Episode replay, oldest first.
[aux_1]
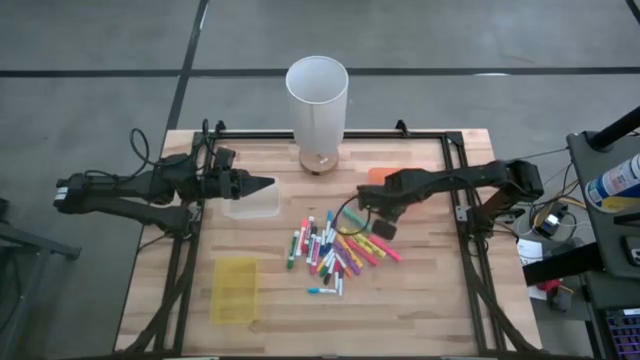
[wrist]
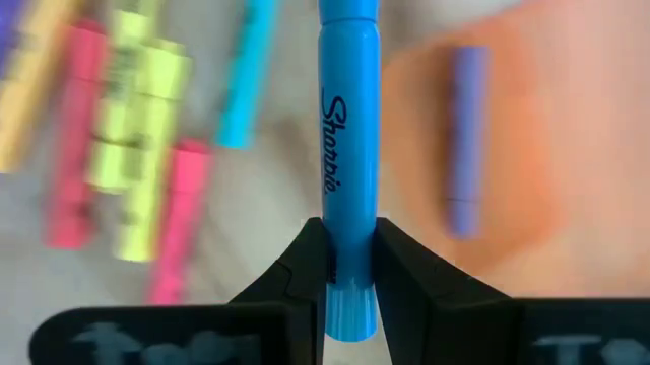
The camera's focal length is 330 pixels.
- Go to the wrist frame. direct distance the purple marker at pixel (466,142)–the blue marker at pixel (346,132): 6.2 inches.
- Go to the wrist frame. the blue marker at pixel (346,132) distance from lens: 3.5 inches.
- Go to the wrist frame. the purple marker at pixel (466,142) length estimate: 5.0 inches.
